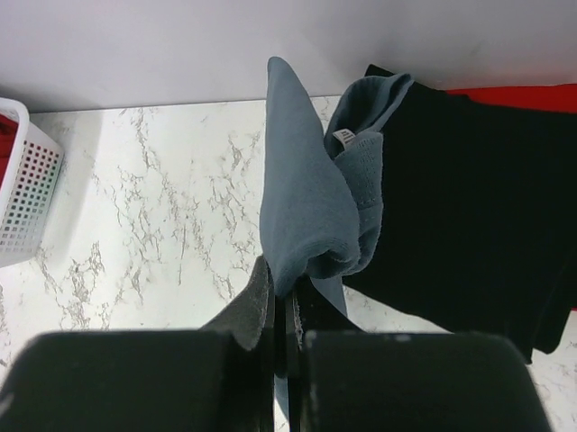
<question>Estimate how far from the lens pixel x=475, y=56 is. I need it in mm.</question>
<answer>364 mm</answer>
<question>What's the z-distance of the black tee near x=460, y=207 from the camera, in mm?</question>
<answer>387 mm</answer>
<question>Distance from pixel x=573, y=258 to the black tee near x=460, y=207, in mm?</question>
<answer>117 mm</answer>
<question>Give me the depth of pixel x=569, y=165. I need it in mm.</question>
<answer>360 mm</answer>
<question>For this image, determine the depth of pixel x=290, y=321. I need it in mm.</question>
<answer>83 mm</answer>
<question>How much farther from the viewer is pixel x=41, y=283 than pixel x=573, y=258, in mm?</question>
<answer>207 mm</answer>
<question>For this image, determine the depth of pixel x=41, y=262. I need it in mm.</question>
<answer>565 mm</answer>
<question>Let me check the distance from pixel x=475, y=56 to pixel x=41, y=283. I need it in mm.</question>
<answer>681 mm</answer>
